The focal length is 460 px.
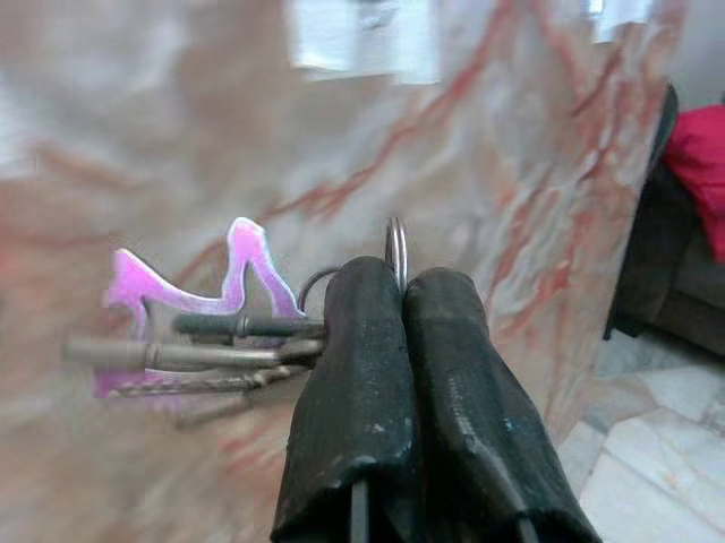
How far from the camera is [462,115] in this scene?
311 millimetres

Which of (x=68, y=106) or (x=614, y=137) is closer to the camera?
(x=68, y=106)

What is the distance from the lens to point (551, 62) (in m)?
0.36

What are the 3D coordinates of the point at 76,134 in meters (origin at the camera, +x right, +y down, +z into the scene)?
(-0.105, -0.050, 0.168)

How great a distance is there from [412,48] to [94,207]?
18.5cm

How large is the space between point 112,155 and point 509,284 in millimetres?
364

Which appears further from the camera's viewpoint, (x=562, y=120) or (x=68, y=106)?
(x=562, y=120)

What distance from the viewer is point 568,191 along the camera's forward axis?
46.2 centimetres

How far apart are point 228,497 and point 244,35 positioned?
26.4 centimetres

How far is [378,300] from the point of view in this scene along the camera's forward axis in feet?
0.26

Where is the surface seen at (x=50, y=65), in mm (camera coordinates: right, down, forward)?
(-106, -70, 156)

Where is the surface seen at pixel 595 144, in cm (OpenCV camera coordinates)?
(23.4, -12.9, 46.4)

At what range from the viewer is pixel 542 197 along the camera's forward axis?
1.410 ft

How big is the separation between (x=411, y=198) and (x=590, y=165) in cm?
27.3

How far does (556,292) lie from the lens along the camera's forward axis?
21.01 inches

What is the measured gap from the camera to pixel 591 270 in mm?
586

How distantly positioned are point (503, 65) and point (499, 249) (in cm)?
15.6

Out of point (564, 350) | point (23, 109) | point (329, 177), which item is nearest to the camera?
point (23, 109)

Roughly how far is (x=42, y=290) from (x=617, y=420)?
125.0cm

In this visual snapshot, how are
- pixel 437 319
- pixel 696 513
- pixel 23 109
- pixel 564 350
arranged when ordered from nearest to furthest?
1. pixel 437 319
2. pixel 23 109
3. pixel 564 350
4. pixel 696 513

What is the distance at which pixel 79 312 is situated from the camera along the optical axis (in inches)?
7.54

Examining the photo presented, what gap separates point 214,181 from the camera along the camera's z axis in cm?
21.1

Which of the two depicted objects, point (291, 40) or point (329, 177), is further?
point (329, 177)
